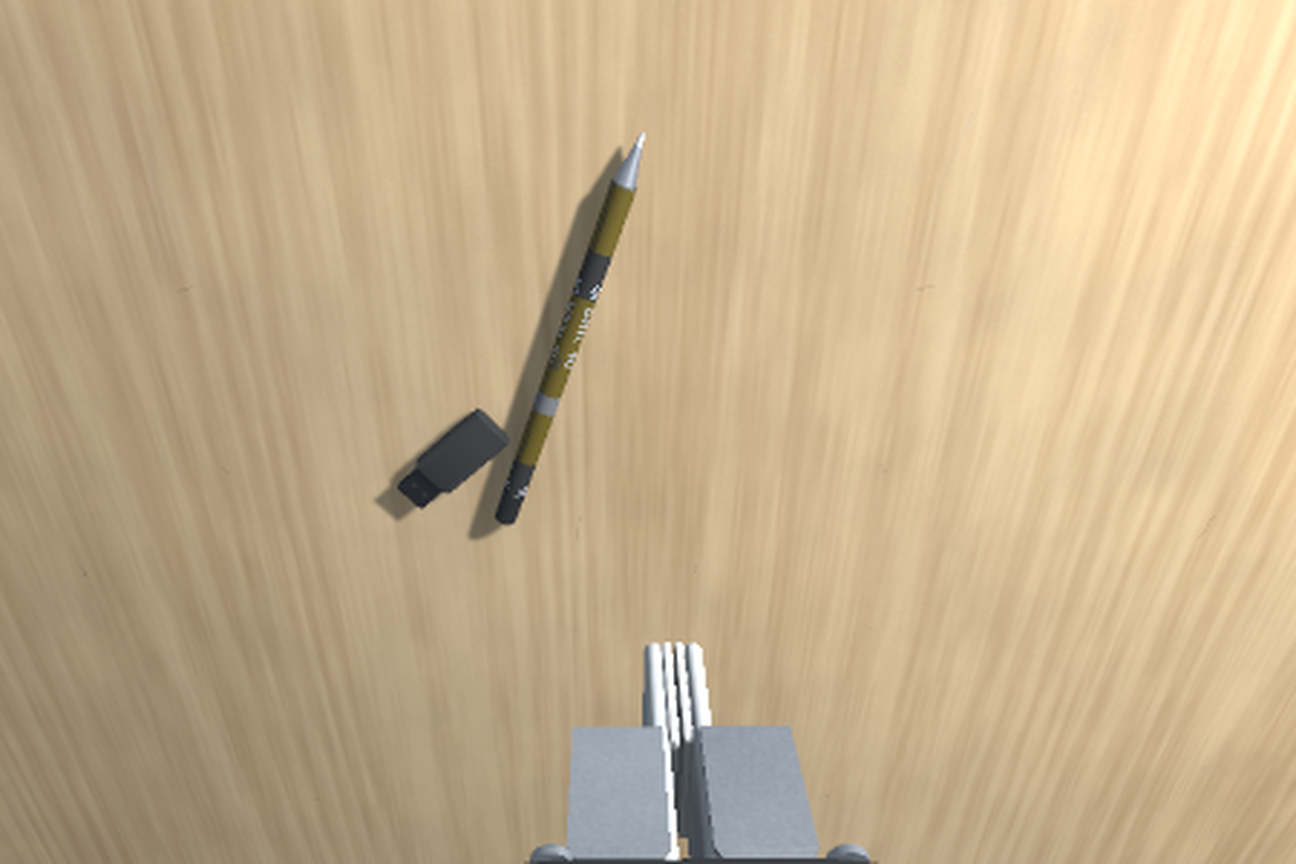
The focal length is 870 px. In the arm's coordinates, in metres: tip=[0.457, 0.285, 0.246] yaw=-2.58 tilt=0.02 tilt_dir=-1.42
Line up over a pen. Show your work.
Pen: pixel (571, 332)
Where the gripper would land: (637, 352)
Offset right in the picture ≈ -0.021 m
Offset up in the picture ≈ 0.010 m
Picture right, in the arm's axes = (cos(yaw), sin(yaw)) = (cos(-2.58), sin(-2.58)) = (-0.846, -0.533)
Picture up, in the arm's axes = (-sin(yaw), cos(yaw)) = (0.533, -0.846)
Move = offset right × picture right + offset up × picture up = -0.021 × (-0.846, -0.533) + 0.010 × (0.533, -0.846) = (0.023, 0.003) m
New position = tip + move = (0.457, 0.285) + (0.023, 0.003) = (0.480, 0.288) m
Length of the move = √(0.023² + 0.003²) = 0.023 m
Lined up before moving (within 0.02 m)? 0.023 ≥ 0.02, so no
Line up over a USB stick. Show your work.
USB stick: pixel (453, 459)
Where the gripper would land: (637, 352)
Offset right in the picture ≈ -0.064 m
Offset up in the picture ≈ -0.036 m
Picture right, in the arm's axes = (cos(yaw), sin(yaw)) = (cos(-2.58), sin(-2.58)) = (-0.846, -0.533)
Picture up, in the arm's axes = (-sin(yaw), cos(yaw)) = (0.533, -0.846)
Move = offset right × picture right + offset up × picture up = -0.064 × (-0.846, -0.533) + (-0.036) × (0.533, -0.846) = (0.035, 0.065) m
New position = tip + move = (0.457, 0.285) + (0.035, 0.065) = (0.492, 0.350) m
Length of the move = √(0.035² + 0.065²) = 0.074 m
Lined up before moving (within 0.02 m)? 0.074 ≥ 0.02, so no
